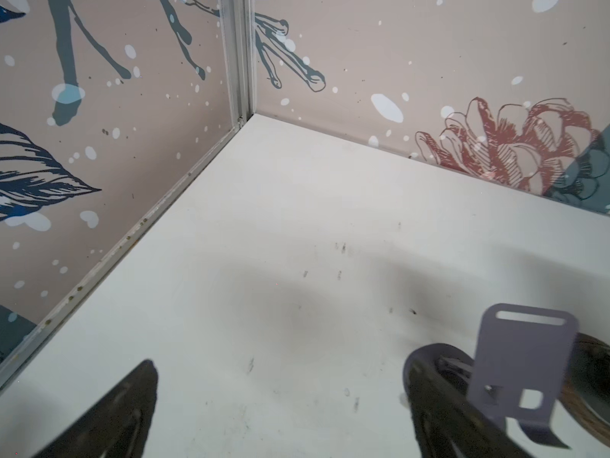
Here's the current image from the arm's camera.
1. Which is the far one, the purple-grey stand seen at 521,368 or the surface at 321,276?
The surface at 321,276, by depth.
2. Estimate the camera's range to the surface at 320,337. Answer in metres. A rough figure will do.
Somewhere near 0.26 m.
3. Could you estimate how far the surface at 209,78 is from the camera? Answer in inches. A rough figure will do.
I'd estimate 16 in.
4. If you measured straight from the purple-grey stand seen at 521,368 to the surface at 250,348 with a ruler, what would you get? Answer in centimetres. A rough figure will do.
Roughly 21 cm in a straight line.
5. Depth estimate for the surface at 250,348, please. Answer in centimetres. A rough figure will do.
Estimated at 25 cm.
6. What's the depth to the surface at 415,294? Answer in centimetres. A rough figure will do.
Roughly 31 cm from the viewpoint.
